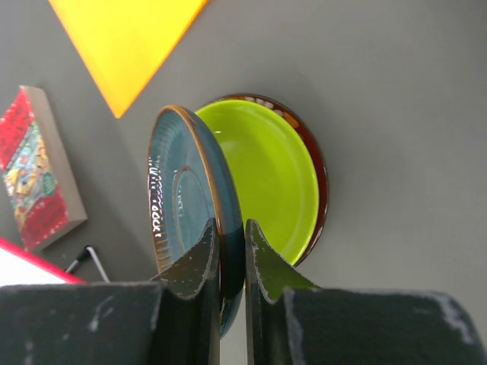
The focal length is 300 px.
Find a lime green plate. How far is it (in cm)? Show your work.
Position in the image: (268, 157)
Opposite edges: (238, 100), (304, 251)
Size in the image = √((304 − 238)² + (251 − 100)²) = 165 px
Real size ≈ 12.4 cm
Depth = focal length × real size / size in the image = 300 × 12.4 / 165 = 22.5 cm
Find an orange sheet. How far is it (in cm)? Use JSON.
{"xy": [122, 38], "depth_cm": 32.8}
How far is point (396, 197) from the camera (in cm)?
21.0
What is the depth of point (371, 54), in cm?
21.2
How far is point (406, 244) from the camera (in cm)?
20.9
